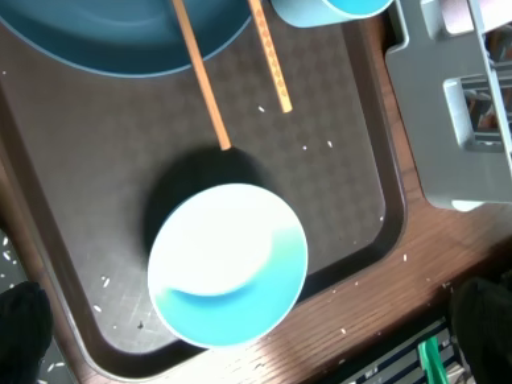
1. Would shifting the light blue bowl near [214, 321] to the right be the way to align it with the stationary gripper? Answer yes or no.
Yes.
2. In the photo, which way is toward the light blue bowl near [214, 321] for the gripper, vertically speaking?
down
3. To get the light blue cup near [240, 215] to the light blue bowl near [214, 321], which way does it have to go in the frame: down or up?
down
